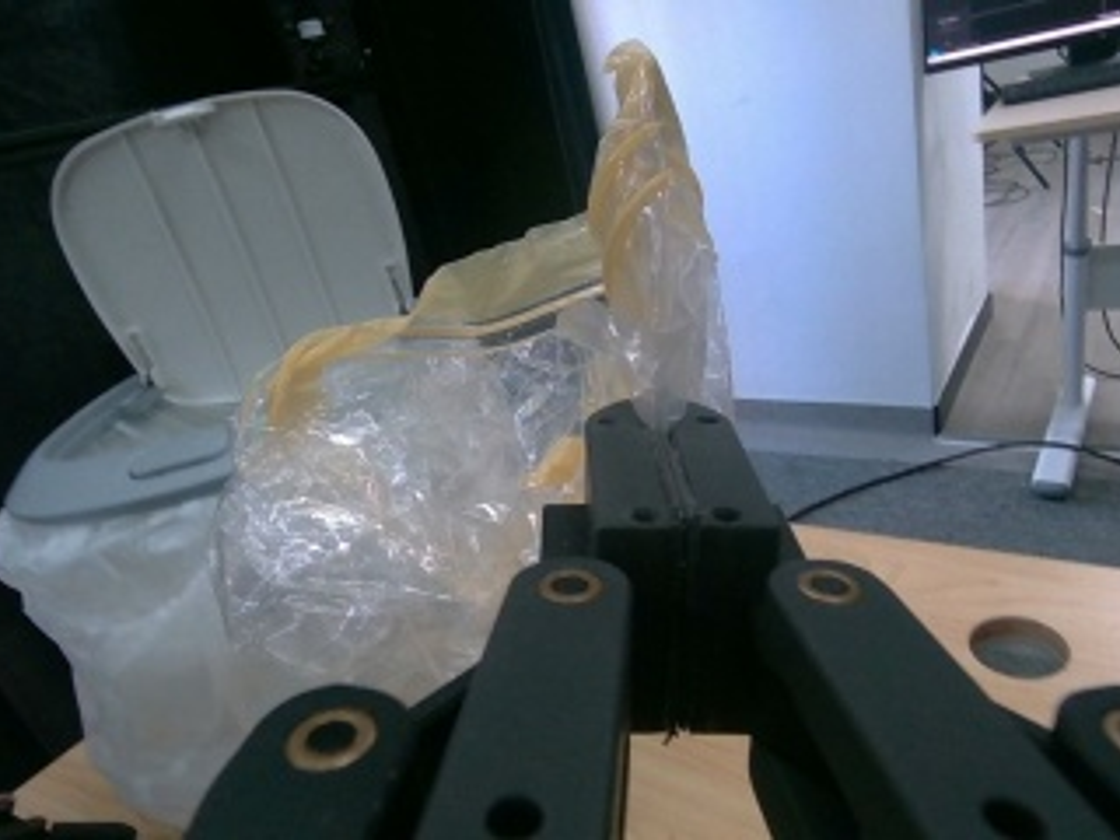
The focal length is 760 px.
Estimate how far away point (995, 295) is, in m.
2.38
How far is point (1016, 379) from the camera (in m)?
1.89
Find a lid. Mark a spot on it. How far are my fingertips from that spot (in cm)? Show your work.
Where the fingertips would meet: at (647, 463), depth ≈ 11.2 cm
Lid: at (225, 211), depth ≈ 39.3 cm
Forward = object depth − fingertip depth = 39.3 − 11.2 = 28.1 cm
Right of the fingertips ≈ -19.6 cm
Down from the fingertips ≈ -11.4 cm
Straight-line distance = √(forward² + right² + down²) = √(28.1² + (-19.6)² + (-11.4)²) = 36.1 cm
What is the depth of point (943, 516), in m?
1.50
